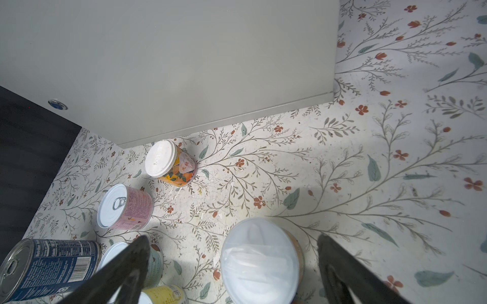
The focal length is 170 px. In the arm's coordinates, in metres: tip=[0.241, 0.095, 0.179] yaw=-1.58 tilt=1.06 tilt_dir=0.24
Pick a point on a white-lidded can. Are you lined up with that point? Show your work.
White-lidded can: at (156, 259)
Spot straight below the gripper: (268, 249)
Gap right in the picture ≈ -0.207 m
Gap up in the picture ≈ -0.008 m
Picture right, in the arm's axes = (cos(yaw), sin(yaw)) = (cos(-1.58), sin(-1.58)) = (-0.009, -1.000)
Picture up, in the arm's axes = (-sin(yaw), cos(yaw)) = (1.000, -0.009)
Move = gap right × picture right + gap up × picture up = -0.207 × (-0.009, -1.000) + (-0.008) × (1.000, -0.009) = (-0.006, 0.207) m
New position = tip + move = (0.241, 0.095) + (-0.006, 0.207) = (0.235, 0.302) m
Length of the move = √((-0.006)² + 0.207²) = 0.207 m
Lined up (within 0.02 m)? 0.207 ≥ 0.02, so no
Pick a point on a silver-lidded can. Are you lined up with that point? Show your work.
Silver-lidded can: at (44, 267)
Spot straight below the gripper: (268, 249)
Gap right in the picture ≈ -0.376 m
Gap up in the picture ≈ -0.019 m
Picture right, in the arm's axes = (cos(yaw), sin(yaw)) = (cos(-1.58), sin(-1.58)) = (-0.009, -1.000)
Picture up, in the arm's axes = (-sin(yaw), cos(yaw)) = (1.000, -0.009)
Move = gap right × picture right + gap up × picture up = -0.376 × (-0.009, -1.000) + (-0.019) × (1.000, -0.009) = (-0.016, 0.376) m
New position = tip + move = (0.241, 0.095) + (-0.016, 0.376) = (0.225, 0.471) m
Length of the move = √((-0.016)² + 0.376²) = 0.376 m
Lined up (within 0.02 m)? 0.376 ≥ 0.02, so no
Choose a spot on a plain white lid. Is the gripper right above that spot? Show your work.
Plain white lid: at (161, 156)
Spot straight below the gripper: (268, 249)
Gap right in the picture ≈ -0.175 m
Gap up in the picture ≈ 0.134 m
Picture right, in the arm's axes = (cos(yaw), sin(yaw)) = (cos(-1.58), sin(-1.58)) = (-0.009, -1.000)
Picture up, in the arm's axes = (-sin(yaw), cos(yaw)) = (1.000, -0.009)
Move = gap right × picture right + gap up × picture up = -0.175 × (-0.009, -1.000) + 0.134 × (1.000, -0.009) = (0.136, 0.174) m
New position = tip + move = (0.241, 0.095) + (0.136, 0.174) = (0.377, 0.269) m
Length of the move = √(0.136² + 0.174²) = 0.221 m
Lined up (within 0.02 m)? 0.221 ≥ 0.02, so no
